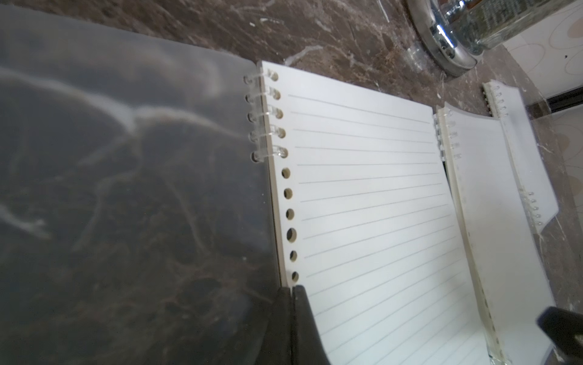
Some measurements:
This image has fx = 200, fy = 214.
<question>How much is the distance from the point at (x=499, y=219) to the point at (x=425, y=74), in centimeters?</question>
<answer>roughly 16.6 cm</answer>
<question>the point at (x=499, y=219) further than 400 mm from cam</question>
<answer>No.</answer>
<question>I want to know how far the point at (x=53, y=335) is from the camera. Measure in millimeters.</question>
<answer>Depth: 63 mm.</answer>
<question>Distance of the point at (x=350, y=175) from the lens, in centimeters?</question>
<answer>Around 13.1 cm.</answer>
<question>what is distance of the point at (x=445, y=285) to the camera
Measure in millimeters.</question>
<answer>The depth is 156 mm.</answer>
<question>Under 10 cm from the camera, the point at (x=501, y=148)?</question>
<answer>No.</answer>
